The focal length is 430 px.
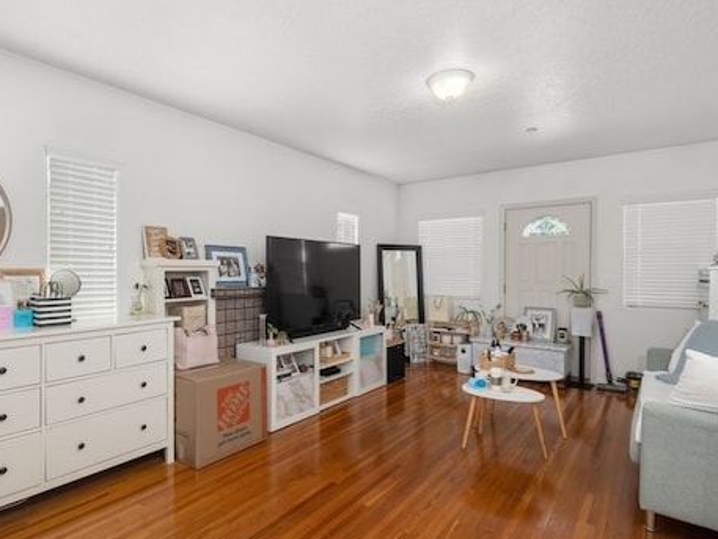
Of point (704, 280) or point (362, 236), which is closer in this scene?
point (704, 280)

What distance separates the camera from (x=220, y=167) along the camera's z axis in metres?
3.70

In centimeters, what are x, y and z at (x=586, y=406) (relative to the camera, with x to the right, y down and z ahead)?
(218, 132, 444)

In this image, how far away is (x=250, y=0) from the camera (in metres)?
1.95

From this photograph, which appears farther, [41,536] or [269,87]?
[269,87]

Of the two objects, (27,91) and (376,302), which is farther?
(376,302)

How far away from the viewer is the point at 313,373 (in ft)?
13.0

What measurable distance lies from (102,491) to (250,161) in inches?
113

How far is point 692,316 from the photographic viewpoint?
4851mm

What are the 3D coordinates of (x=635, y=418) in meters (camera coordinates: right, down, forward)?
(1.74, 0.95, 2.95)

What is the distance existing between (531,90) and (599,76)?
0.41 metres

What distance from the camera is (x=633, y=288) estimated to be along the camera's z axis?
16.7 feet

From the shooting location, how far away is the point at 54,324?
2.32 meters

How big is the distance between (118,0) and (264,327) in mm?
2667

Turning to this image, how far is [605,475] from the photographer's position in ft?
9.72

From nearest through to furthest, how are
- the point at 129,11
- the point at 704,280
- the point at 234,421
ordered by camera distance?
the point at 129,11, the point at 234,421, the point at 704,280

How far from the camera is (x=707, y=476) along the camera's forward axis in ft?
7.20

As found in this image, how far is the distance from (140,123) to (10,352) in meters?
1.85

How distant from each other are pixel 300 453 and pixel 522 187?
169 inches

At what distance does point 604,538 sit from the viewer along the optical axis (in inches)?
89.9

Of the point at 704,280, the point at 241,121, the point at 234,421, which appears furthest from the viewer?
the point at 704,280

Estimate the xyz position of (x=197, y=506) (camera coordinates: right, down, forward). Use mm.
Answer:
(-915, 1322, 2339)

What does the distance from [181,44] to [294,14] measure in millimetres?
741
